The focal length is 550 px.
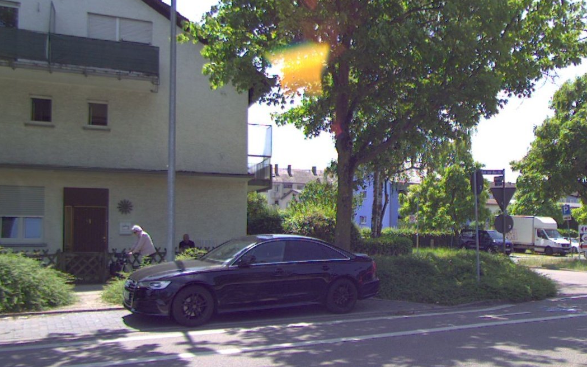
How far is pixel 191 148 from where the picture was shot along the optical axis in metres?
19.4

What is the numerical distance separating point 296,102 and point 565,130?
15.5m

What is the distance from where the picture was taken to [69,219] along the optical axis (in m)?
18.1

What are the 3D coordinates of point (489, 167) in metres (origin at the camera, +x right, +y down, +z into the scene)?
(6.09, -0.48, 16.59)

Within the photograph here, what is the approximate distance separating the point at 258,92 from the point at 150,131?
6225 mm

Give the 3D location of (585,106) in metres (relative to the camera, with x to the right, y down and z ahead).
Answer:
(14.29, -3.67, 25.93)

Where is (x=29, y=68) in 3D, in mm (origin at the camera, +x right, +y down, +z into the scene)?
(-7719, -3222, 17453)

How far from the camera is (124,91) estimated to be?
1882 centimetres

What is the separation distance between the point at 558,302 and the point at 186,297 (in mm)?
7698

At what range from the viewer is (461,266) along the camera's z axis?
14.2 metres

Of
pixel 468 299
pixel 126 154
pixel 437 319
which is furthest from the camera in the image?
pixel 126 154

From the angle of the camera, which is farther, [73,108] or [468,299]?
[73,108]

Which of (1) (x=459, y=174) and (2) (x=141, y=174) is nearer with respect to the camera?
(2) (x=141, y=174)

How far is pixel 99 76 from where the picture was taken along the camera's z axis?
18.1 m

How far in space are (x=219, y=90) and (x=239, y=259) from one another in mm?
11122

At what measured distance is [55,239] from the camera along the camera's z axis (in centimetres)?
1800

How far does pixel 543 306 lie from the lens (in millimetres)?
10619

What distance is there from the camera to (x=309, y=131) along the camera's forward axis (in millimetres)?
17445

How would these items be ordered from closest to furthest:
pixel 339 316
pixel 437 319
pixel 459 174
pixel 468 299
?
pixel 437 319 < pixel 339 316 < pixel 468 299 < pixel 459 174

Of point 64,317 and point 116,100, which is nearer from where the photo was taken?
point 64,317

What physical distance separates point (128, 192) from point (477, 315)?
42.0 feet

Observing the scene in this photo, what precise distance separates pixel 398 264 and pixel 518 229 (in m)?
35.9

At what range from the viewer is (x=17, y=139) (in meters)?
17.9
